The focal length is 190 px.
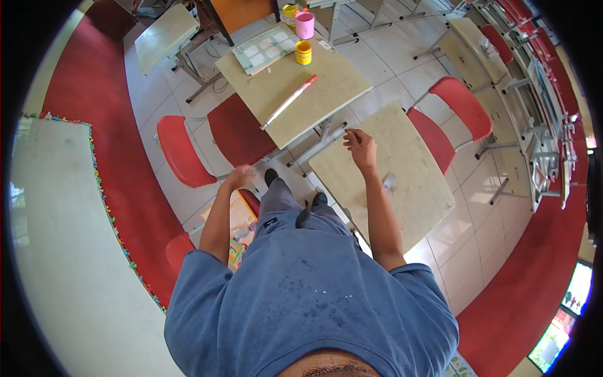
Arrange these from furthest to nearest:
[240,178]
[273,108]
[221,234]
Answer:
[273,108], [240,178], [221,234]

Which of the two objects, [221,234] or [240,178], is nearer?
[221,234]

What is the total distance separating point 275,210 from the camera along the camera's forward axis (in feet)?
2.128

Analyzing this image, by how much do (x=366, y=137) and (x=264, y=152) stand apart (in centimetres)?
69.4

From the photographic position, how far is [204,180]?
879 mm

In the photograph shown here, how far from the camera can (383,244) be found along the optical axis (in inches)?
16.61

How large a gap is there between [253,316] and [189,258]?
0.199 meters

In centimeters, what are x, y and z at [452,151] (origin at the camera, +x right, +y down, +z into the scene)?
(103.3, -31.9, 106.0)

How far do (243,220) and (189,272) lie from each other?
843 millimetres

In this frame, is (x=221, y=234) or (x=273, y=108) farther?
(x=273, y=108)

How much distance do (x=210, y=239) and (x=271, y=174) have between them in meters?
1.091

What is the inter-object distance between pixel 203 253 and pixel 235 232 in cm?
79.6

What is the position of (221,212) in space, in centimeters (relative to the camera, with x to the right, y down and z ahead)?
(-23.6, 4.3, 49.5)

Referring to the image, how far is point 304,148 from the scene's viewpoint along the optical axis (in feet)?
4.776

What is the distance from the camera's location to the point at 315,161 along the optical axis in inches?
30.96

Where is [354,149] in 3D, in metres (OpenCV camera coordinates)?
(0.125, -0.123, 0.488)

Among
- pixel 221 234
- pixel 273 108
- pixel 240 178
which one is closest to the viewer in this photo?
pixel 221 234

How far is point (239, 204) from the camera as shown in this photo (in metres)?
1.093

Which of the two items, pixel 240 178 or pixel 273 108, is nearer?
pixel 240 178

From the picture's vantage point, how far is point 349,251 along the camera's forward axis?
38.6cm

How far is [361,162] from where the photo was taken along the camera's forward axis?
479mm

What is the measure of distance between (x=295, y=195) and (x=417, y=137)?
3.394 ft

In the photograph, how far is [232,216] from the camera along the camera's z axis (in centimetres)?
108.9
